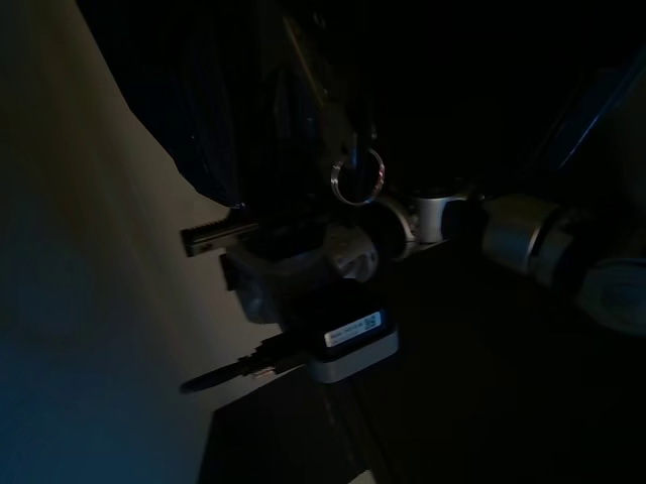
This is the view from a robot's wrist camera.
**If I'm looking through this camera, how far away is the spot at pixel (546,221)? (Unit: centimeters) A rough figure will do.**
31

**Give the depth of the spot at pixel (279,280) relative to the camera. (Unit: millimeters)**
237

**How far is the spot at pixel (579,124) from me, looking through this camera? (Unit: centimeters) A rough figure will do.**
8

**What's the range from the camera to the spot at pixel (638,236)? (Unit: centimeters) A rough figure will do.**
27

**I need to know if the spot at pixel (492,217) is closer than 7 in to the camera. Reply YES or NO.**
NO

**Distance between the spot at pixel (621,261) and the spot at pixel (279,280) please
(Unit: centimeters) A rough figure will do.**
23

